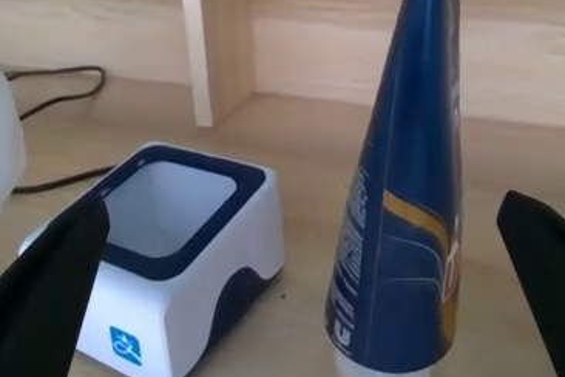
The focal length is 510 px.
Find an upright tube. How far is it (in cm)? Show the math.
Position in the image: (405, 186)
Edges: (355, 171), (461, 180)
Size in pixels = sqrt((461 - 355)**2 + (180 - 171)**2) = 106 px
Actual size ~ 3.2 cm
Depth = focal length * actual size / size in pixels = 510 * 3.2 / 106 = 15.4 cm
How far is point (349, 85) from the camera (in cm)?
47.7
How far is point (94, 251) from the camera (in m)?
0.110
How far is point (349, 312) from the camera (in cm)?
19.3
